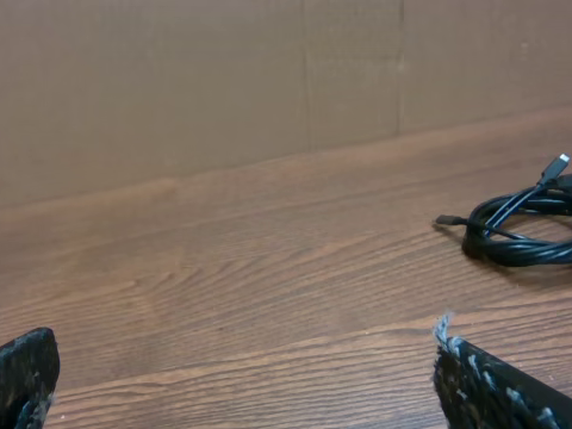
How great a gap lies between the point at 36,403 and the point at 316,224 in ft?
1.236

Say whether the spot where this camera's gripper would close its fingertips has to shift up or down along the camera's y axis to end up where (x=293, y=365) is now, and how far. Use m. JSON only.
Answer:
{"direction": "down", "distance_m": 0.077}

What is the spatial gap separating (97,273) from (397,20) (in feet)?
1.699

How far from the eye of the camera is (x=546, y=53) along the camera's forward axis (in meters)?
0.631

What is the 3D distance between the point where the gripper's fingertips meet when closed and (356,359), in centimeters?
21.4

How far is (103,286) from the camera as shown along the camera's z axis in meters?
0.385

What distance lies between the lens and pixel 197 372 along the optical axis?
288 millimetres

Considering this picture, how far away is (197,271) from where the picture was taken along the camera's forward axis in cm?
39.2

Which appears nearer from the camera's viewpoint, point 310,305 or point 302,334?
point 302,334

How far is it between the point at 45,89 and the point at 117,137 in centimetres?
10.8

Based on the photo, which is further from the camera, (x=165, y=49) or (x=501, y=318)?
(x=165, y=49)

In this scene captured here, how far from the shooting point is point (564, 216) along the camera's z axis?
0.411 metres

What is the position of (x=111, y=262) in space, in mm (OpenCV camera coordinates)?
(-197, 54, 419)

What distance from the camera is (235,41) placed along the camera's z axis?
0.521 metres

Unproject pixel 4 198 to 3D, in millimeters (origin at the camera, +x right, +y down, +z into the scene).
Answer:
(-423, -24, 543)

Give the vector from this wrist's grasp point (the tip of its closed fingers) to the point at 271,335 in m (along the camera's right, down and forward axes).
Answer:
(-0.003, 0.064, 0.218)

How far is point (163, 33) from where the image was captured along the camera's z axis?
496 mm

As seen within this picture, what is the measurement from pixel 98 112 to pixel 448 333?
0.500 meters

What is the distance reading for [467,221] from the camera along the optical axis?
381 mm

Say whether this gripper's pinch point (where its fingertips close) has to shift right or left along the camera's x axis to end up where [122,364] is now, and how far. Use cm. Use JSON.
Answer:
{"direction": "left", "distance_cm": 12.3}

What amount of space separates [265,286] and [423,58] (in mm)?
437

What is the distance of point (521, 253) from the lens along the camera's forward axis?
0.330 metres

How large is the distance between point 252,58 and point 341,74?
0.134 m

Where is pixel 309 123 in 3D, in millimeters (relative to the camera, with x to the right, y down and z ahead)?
(34, -139, 599)

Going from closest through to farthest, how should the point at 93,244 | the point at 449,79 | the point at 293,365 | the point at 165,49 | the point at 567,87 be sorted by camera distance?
1. the point at 293,365
2. the point at 93,244
3. the point at 165,49
4. the point at 449,79
5. the point at 567,87

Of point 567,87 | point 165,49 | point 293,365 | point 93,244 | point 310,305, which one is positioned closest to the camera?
point 293,365
